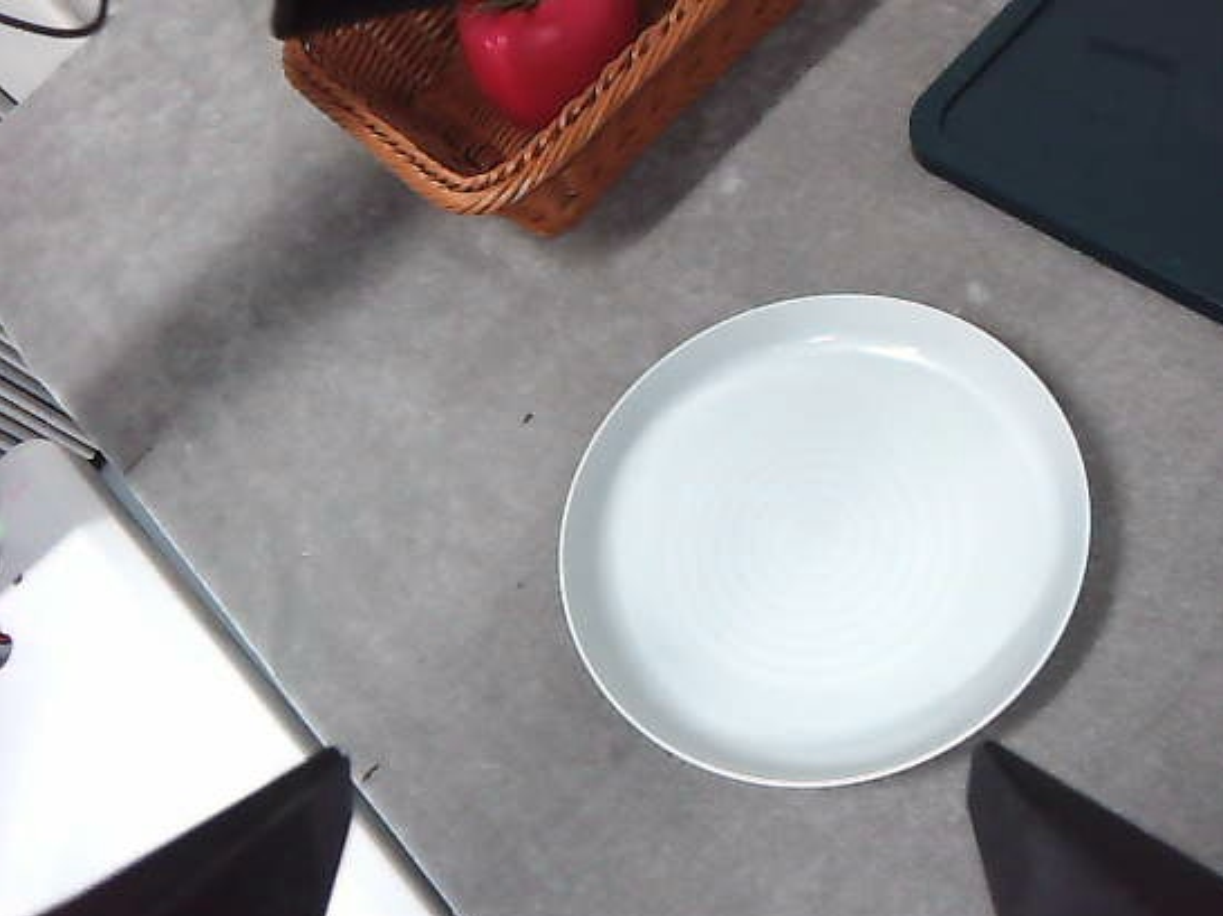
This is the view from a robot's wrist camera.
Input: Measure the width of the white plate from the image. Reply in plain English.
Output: I'd estimate 18.5 centimeters.
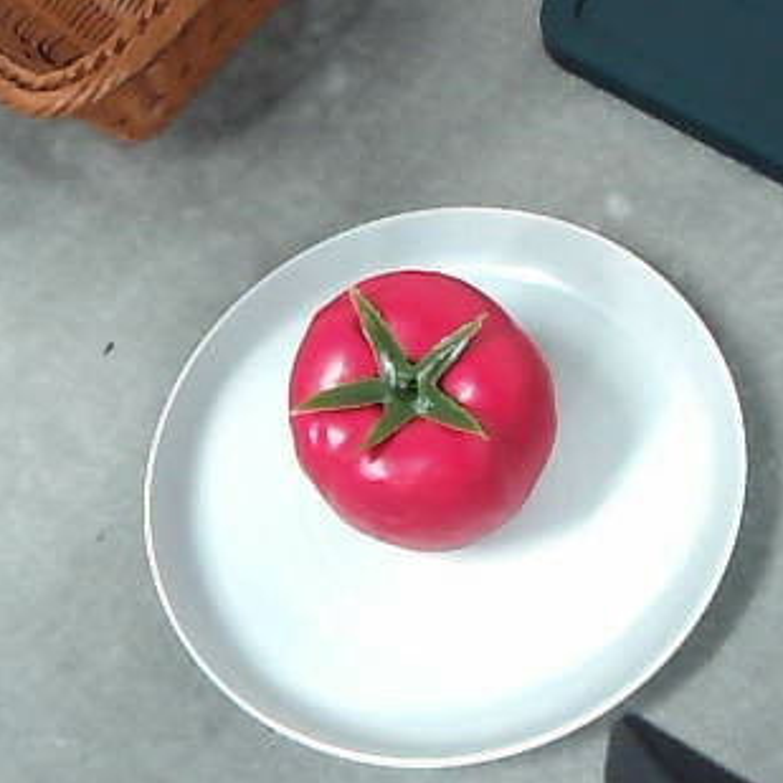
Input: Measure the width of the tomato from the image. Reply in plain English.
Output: I'd estimate 7.2 centimeters.
